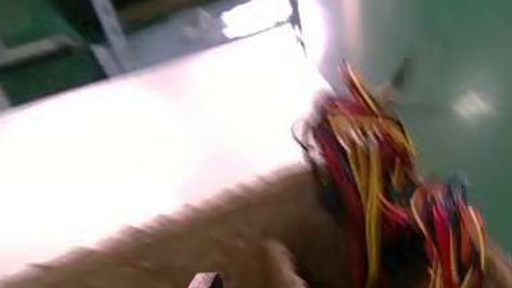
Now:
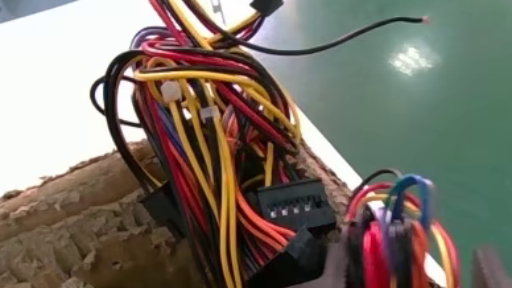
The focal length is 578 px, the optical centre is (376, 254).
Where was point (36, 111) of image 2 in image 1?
[176, 141]
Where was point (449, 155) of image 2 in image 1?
out of view
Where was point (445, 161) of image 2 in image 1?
[508, 198]
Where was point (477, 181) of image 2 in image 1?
out of view
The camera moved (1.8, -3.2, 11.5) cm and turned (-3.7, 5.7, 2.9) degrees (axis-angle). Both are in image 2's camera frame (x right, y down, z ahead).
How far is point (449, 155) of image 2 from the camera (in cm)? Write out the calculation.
Match in image 1: out of view, so can't triangulate
Depth ≈ 138.4 cm
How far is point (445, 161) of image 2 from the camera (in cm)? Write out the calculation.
Match in image 1: (508, 198)
Lens distortion: small
Corrected for the turn = (508, 198) rotated by (3.7, -5.7, -2.9) degrees = (446, 156)
Shift in y = 156 - 161 = -5 px, too small to triangulate
Depth ≈ 136.9 cm
